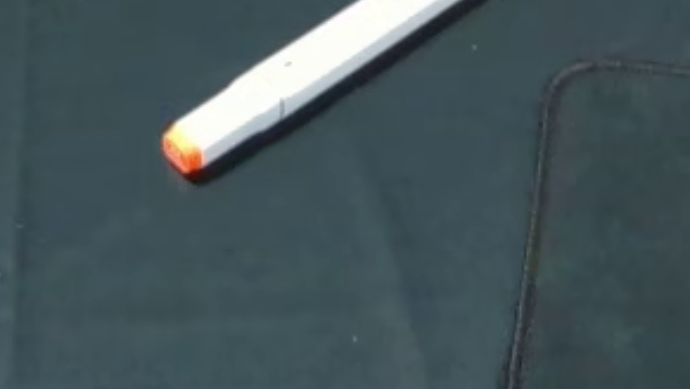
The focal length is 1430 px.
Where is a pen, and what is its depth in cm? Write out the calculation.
Pixel: (352, 39)
Endpoints: (335, 14), (368, 64)
Size in pixels = √((368 − 335)² + (64 − 14)²) = 60 px
True size ≈ 1.9 cm
Depth = focal length × true size / size in pixels = 1430 × 1.9 / 60 = 45.3 cm
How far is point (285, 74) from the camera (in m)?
0.438
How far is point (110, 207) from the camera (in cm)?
42.9
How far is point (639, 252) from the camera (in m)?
0.417
